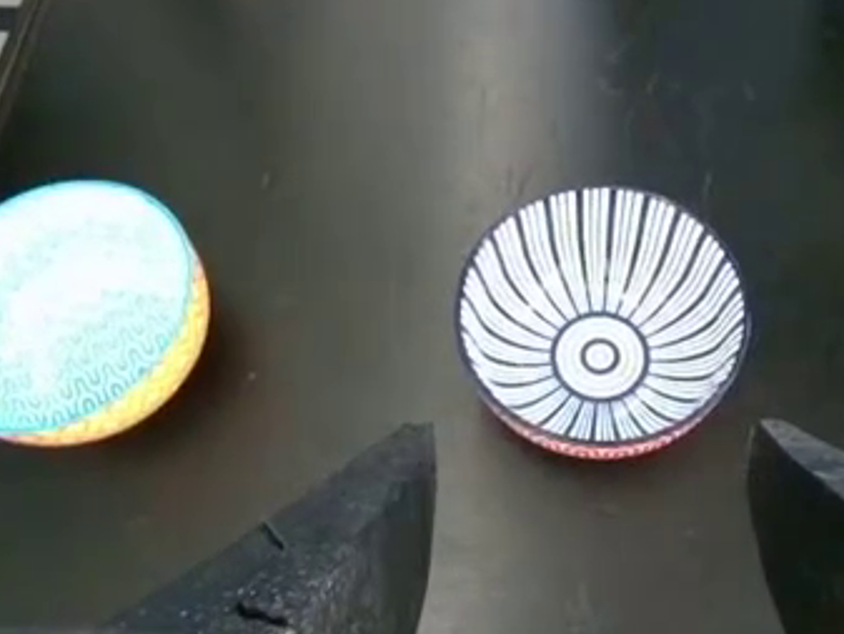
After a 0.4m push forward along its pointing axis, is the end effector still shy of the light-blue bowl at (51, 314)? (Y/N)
N

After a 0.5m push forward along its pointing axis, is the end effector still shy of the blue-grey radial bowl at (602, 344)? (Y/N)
N

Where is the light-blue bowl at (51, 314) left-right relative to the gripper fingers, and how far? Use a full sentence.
The left/right displacement of the light-blue bowl at (51, 314) relative to the tool tip is 0.233m left.

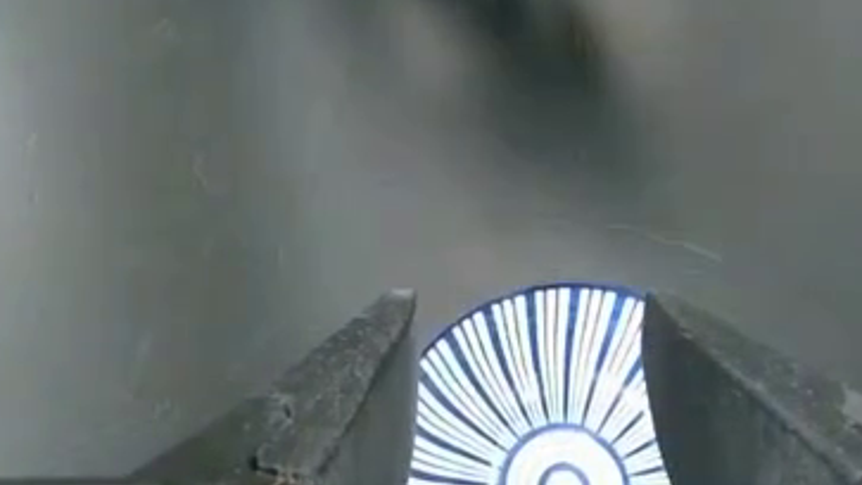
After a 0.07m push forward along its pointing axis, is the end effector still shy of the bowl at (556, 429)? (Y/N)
Y

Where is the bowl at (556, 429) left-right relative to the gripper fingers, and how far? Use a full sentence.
The left/right displacement of the bowl at (556, 429) relative to the tool tip is 0.023m right.

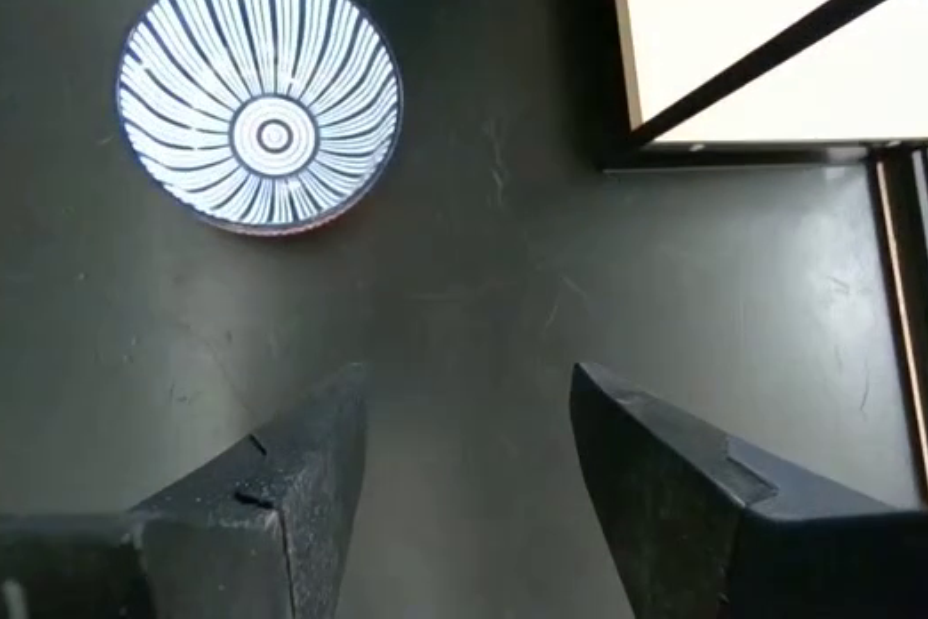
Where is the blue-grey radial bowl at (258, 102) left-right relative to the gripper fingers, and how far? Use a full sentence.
The left/right displacement of the blue-grey radial bowl at (258, 102) relative to the tool tip is 0.095m left.

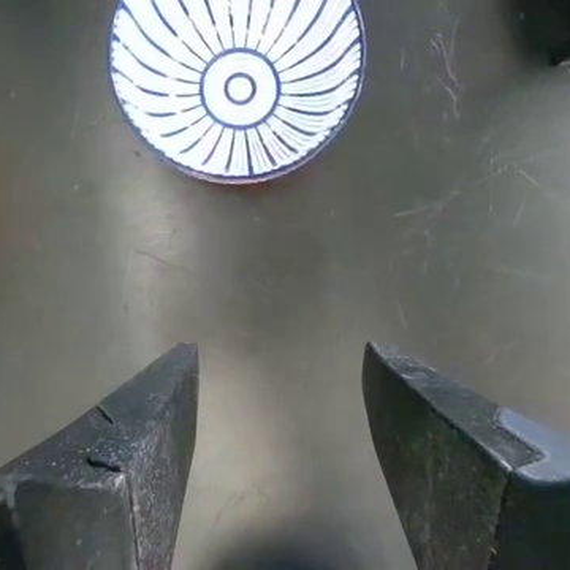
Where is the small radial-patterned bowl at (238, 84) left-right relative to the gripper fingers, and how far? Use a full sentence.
The left/right displacement of the small radial-patterned bowl at (238, 84) relative to the tool tip is 0.013m left.

